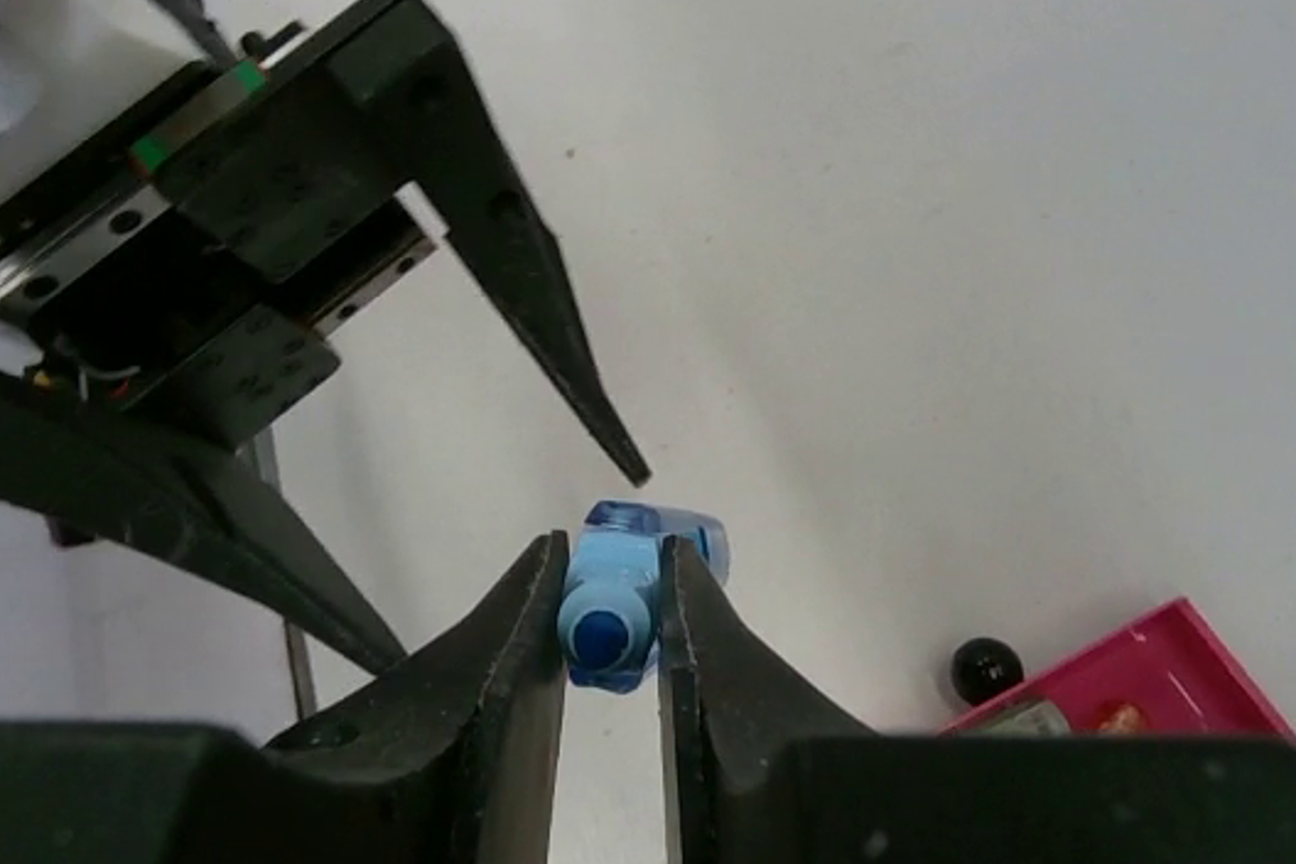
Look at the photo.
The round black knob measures 1.1in across.
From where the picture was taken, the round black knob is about 15.8in away.
